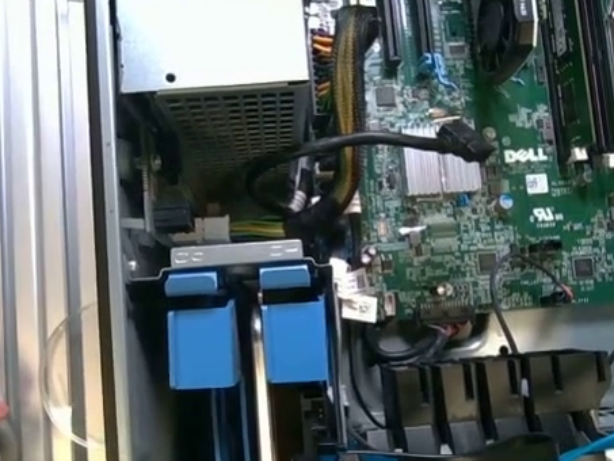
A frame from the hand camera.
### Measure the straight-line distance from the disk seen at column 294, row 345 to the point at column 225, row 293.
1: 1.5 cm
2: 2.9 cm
2

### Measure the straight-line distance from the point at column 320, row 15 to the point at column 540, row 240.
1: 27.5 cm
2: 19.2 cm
2

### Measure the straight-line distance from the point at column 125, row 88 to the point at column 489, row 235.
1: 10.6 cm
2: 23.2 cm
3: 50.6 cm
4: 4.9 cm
2

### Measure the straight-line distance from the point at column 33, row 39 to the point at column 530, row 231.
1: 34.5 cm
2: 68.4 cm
1

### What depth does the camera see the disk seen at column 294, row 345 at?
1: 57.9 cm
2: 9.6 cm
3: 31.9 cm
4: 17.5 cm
4

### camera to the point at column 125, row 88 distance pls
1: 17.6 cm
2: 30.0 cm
1

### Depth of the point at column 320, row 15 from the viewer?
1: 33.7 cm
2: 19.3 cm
1

